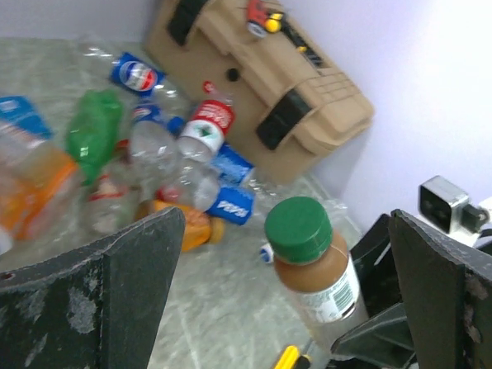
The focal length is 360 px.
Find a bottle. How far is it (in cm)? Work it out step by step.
Position in the image: (314, 266)
Edges: (286, 287), (349, 253)
Apparent span = √((349 - 286)² + (287 - 253)²) = 72 px
True span ≈ 4.7 cm
Depth = focal length × true span / apparent span = 360 × 4.7 / 72 = 23.5 cm
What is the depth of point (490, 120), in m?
0.683
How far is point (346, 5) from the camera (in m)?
0.754
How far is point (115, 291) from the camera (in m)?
0.095
